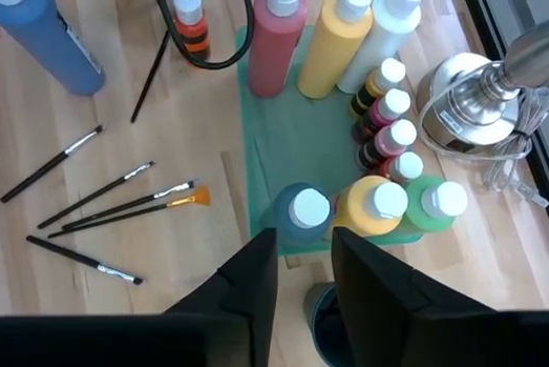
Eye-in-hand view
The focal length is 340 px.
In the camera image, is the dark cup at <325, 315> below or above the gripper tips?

below

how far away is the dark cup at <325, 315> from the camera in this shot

37.0 centimeters

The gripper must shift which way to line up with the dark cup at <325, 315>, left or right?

right

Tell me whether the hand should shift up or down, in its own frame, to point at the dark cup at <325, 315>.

down

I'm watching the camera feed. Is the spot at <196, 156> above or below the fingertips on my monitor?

above

